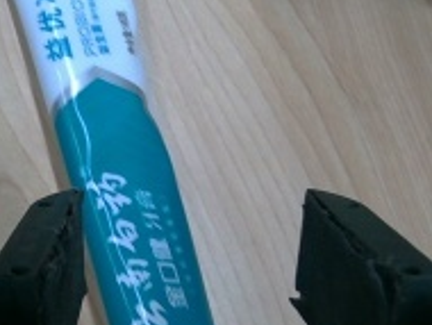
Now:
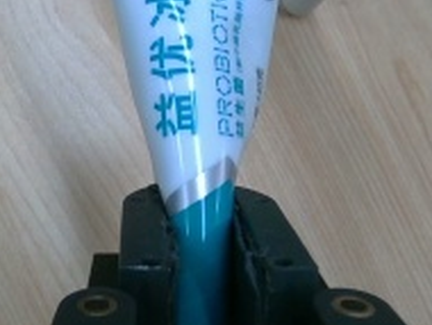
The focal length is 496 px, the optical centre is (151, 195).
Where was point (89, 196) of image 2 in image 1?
[220, 172]
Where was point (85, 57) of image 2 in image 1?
[225, 23]
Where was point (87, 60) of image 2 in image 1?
[228, 26]
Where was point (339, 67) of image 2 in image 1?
out of view
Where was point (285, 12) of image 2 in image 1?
out of view
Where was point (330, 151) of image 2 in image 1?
out of view
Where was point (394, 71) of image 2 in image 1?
out of view
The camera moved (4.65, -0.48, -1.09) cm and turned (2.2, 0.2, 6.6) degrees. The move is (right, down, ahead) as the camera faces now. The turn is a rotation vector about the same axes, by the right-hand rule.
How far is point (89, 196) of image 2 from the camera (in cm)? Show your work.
In image 1: (220, 172)
Lens distortion: small
Without the rotation = (220, 172) rotated by (-2.2, -0.2, -6.6) degrees = (216, 183)
Parallax in x = 216 - 89 = 127 px
Pixels from centre = 216 - 151 = 65 px
Depth = (focal length · move right - pixels from centre · move ahead) / parallax = (496 · 4.65 - 65 · (-1.09)) / 127 = (2306.4 - (-70.85)) / 127 = 2377.25 / 127 = 18.7 cm
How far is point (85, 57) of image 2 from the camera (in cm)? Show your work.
In image 1: (225, 23)
Lens distortion: small
Without the rotation = (225, 23) rotated by (-2.2, -0.2, -6.6) degrees = (203, 37)
Parallax in x = 203 - 85 = 118 px
Pixels from centre = 203 - 151 = 52 px
Depth = (focal length · move right - pixels from centre · move ahead) / parallax = (496 · 4.65 - 52 · (-1.09)) / 118 = (2306.4 - (-56.68)) / 118 = 2363.08 / 118 = 20.0 cm
